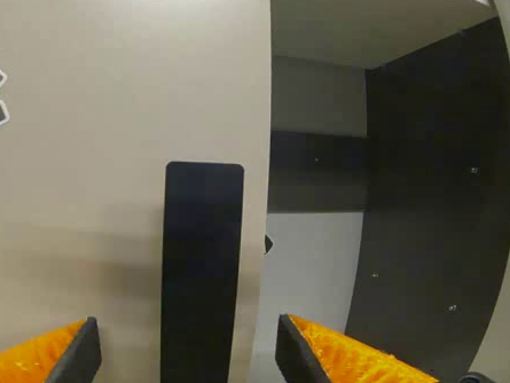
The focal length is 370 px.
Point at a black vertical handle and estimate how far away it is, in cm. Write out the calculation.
Pixel: (202, 185)
Endpoints: (160, 291), (235, 295)
Size in the image = sqrt((235 - 160)**2 + (295 - 291)**2) = 75 px
True size ~ 2.8 cm
Distance from the camera = focal length * true size / size in the image = 370 * 2.8 / 75 = 13.8 cm
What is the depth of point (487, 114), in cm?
25.5
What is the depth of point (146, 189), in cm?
15.6
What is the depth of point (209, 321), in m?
0.128
